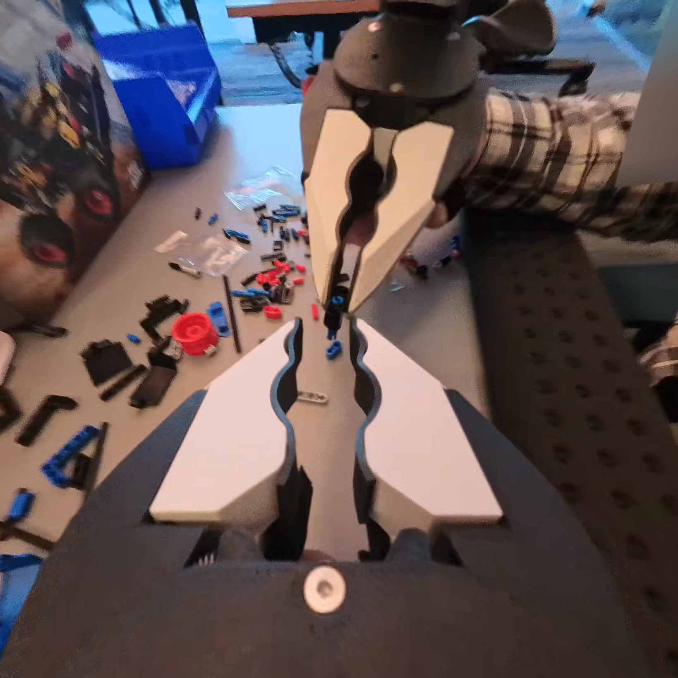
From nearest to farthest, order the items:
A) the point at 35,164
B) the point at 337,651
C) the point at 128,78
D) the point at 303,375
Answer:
the point at 337,651 < the point at 303,375 < the point at 35,164 < the point at 128,78

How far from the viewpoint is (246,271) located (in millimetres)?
332

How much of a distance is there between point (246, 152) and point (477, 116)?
1.306 feet

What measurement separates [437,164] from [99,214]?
36.4 centimetres

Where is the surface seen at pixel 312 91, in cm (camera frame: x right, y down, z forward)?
(-1.4, -12.9, 18.2)

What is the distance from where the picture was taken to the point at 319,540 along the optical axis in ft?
0.613

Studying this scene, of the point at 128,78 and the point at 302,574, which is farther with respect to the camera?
the point at 128,78

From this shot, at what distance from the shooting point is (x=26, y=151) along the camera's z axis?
10.82 inches

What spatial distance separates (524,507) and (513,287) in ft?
0.795

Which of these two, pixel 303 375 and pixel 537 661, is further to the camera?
pixel 303 375

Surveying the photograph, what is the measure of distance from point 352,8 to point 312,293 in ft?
4.717

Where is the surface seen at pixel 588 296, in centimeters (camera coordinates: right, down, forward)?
(18.9, -3.1, 26.3)

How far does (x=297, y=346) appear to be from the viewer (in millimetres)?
125

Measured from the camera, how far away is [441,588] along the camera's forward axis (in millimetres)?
48

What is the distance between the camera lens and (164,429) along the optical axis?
3.09 inches

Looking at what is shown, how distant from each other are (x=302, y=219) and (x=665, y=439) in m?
0.342

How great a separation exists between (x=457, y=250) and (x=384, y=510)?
305 mm

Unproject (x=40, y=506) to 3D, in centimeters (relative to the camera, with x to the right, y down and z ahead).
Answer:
(-19.6, 11.0, 20.4)

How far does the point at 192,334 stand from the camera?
0.889 ft

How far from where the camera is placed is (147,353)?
9.87 inches

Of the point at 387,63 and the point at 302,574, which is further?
the point at 387,63

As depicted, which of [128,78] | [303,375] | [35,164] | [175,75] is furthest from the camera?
[175,75]

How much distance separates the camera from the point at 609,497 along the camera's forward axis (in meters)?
0.176
